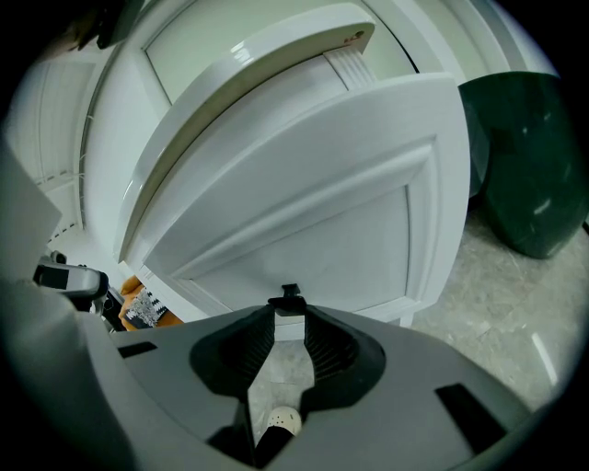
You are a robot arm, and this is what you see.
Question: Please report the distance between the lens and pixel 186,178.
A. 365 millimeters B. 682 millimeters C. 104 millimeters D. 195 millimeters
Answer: D

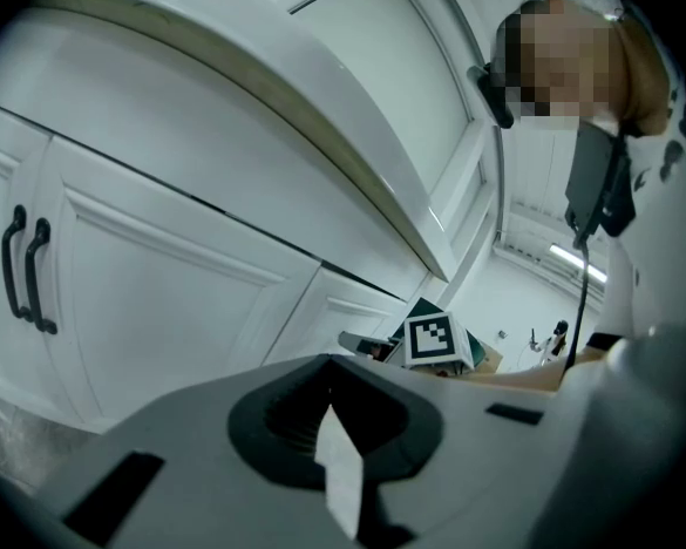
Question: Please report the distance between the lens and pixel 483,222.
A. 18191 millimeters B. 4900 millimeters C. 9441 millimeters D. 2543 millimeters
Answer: D

